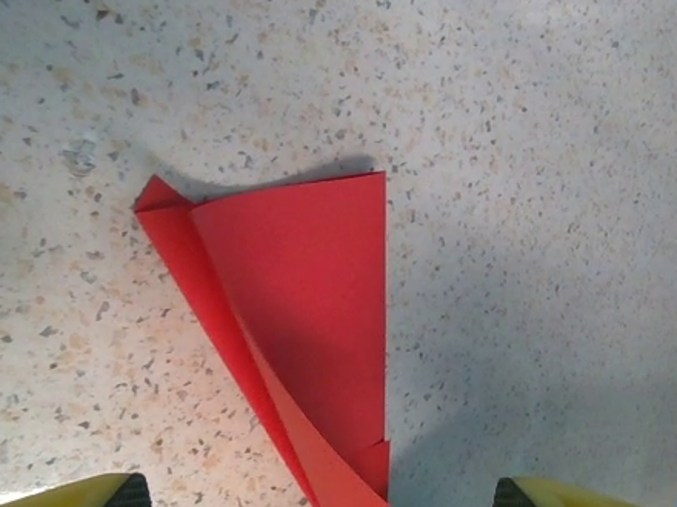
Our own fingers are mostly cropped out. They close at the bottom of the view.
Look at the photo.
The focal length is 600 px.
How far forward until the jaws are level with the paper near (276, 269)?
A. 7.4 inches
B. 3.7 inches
B.
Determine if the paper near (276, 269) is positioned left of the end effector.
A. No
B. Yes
B.
